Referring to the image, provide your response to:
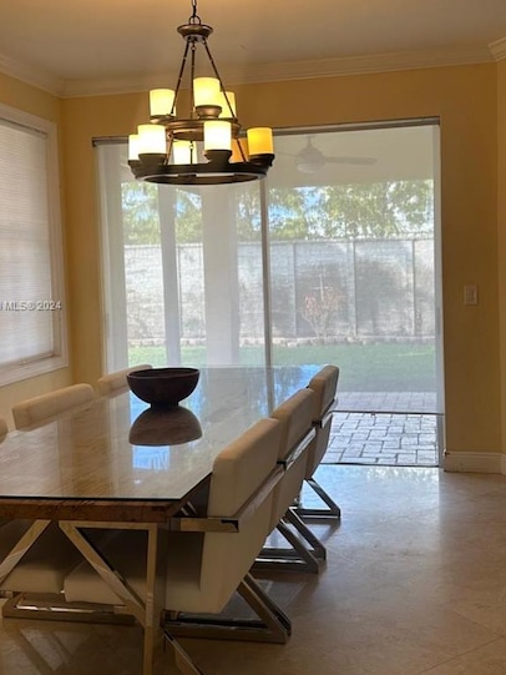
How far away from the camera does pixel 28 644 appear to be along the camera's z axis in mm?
2799

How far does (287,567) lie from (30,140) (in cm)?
316

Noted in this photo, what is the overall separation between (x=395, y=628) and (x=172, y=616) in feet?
2.86

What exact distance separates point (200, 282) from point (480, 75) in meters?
2.34

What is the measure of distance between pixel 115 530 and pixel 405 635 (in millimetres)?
1141

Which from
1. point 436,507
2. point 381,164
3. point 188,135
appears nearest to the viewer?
point 188,135

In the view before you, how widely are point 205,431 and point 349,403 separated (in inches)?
110

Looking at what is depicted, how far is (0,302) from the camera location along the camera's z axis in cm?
440

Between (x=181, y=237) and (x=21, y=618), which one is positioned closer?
(x=21, y=618)

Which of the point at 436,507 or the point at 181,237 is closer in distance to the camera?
the point at 436,507

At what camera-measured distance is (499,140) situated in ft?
14.2

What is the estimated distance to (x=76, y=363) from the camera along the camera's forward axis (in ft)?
17.2

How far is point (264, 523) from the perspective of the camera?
8.10 ft

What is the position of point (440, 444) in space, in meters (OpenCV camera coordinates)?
(1.31, 0.75, 4.98)

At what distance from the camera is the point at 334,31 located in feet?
12.9

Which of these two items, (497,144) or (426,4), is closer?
(426,4)

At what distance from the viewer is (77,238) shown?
16.8 feet

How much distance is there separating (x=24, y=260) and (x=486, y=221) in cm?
295

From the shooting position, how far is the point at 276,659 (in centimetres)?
260

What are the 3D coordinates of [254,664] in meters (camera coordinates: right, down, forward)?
(0.01, 1.14, 2.58)

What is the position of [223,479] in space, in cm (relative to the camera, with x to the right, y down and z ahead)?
(-8, 39, 202)

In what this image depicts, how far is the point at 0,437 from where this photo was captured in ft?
9.02

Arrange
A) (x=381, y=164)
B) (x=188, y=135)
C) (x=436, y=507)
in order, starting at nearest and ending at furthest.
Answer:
(x=188, y=135) < (x=436, y=507) < (x=381, y=164)
